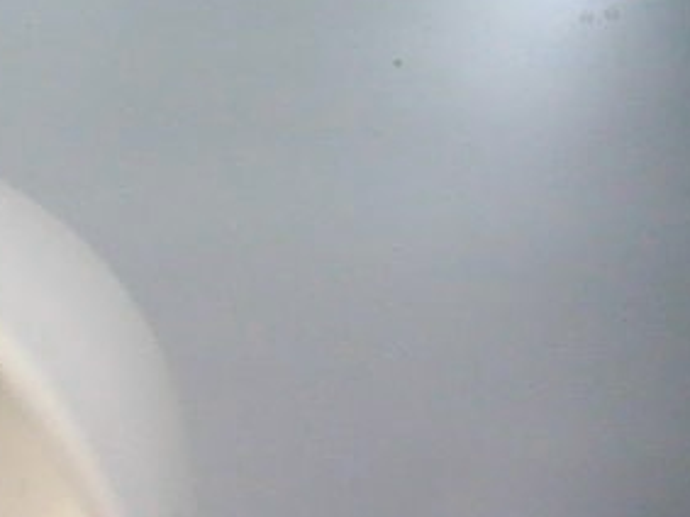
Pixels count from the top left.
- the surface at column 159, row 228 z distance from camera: 41.7 inches
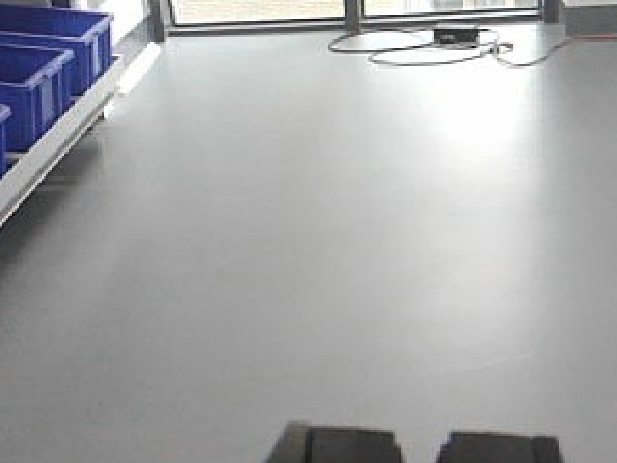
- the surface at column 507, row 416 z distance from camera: 65.4 inches
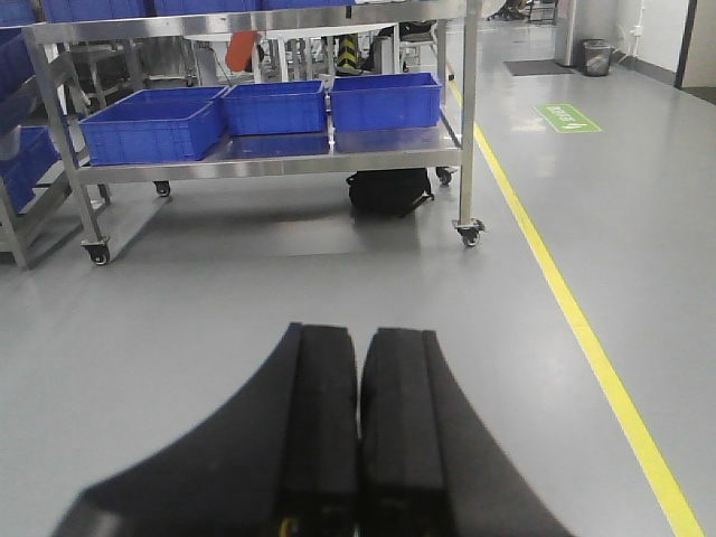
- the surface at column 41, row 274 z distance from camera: 80.6 inches
